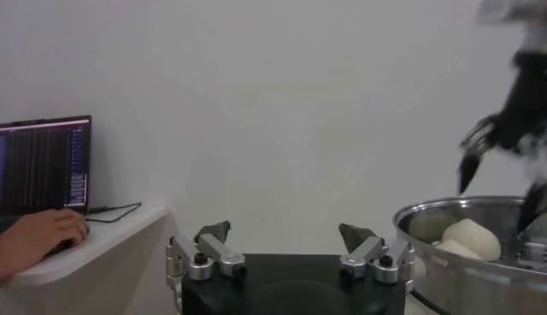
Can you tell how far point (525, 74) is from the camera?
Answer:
304 mm
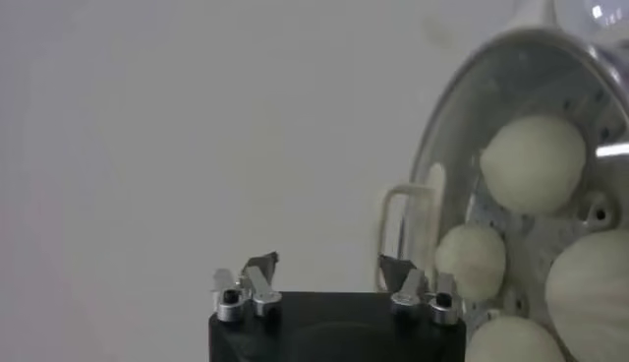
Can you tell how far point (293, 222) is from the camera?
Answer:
560 mm
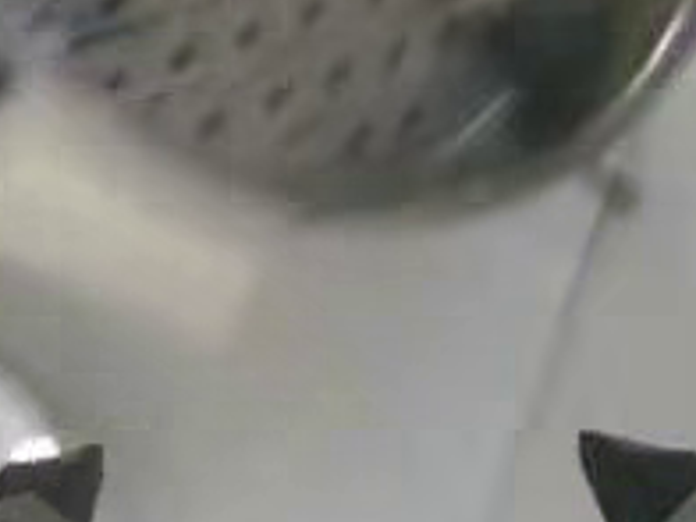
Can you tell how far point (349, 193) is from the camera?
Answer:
343 mm
